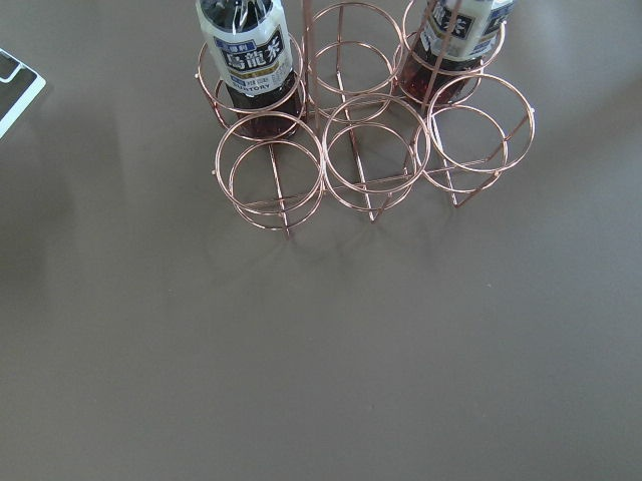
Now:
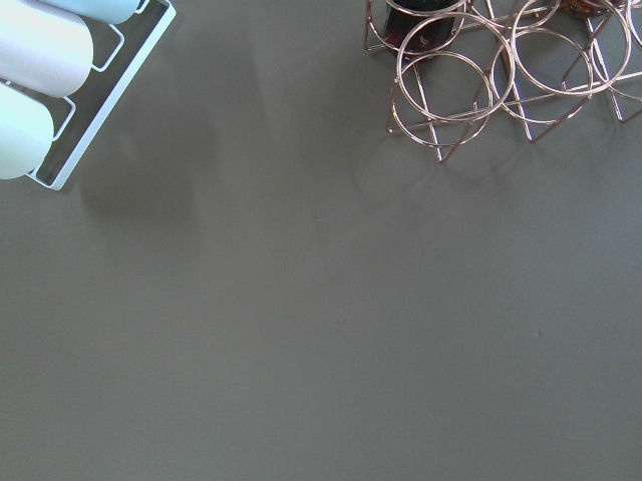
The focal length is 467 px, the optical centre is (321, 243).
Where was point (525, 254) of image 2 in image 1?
[363, 328]
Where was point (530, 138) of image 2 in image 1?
[372, 219]
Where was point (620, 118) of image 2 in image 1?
[455, 202]
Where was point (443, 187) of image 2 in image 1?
[291, 262]
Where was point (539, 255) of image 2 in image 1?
[376, 330]
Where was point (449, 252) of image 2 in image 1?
[293, 325]
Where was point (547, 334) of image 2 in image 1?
[380, 407]
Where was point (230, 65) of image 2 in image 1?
[93, 136]
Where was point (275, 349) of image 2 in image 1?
[116, 420]
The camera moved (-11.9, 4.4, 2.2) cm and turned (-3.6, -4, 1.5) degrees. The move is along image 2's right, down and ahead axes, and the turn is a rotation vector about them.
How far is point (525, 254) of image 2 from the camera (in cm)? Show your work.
In image 1: (363, 328)
Lens distortion: small
With the camera's turn undone = (363, 328) rotated by (3.6, 4, -1.5) degrees = (397, 297)
Disparity in x = 397 - 525 = -128 px
Pixels from centre = 397 - 321 = 76 px
Depth = (focal length * move right - pixels from centre * move ahead) / disparity = (467 * (-11.9) - 76 * 2.2) / (-128) = (-5557.3 - 167.2) / (-128) = -5724.5 / (-128) = 44.7 cm
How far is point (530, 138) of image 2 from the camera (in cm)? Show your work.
In image 1: (372, 219)
Lens distortion: small
With the camera's turn undone = (372, 219) rotated by (3.6, 4, -1.5) degrees = (405, 187)
Disparity in x = 405 - 530 = -125 px
Pixels from centre = 405 - 321 = 84 px
Depth = (focal length * move right - pixels from centre * move ahead) / disparity = (467 * (-11.9) - 84 * 2.2) / (-125) = (-5557.3 - 184.8) / (-125) = -5742.1 / (-125) = 45.9 cm
